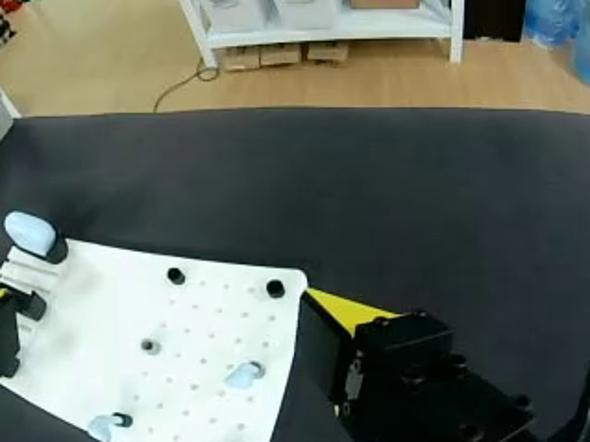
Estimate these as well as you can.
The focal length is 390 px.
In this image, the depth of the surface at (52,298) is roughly 29.4 centimetres.
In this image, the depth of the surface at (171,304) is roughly 28.6 centimetres.
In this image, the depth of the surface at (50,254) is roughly 29.3 centimetres.
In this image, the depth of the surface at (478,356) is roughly 24.4 centimetres.
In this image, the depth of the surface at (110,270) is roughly 30.7 centimetres.
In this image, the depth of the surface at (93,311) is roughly 28.7 centimetres.
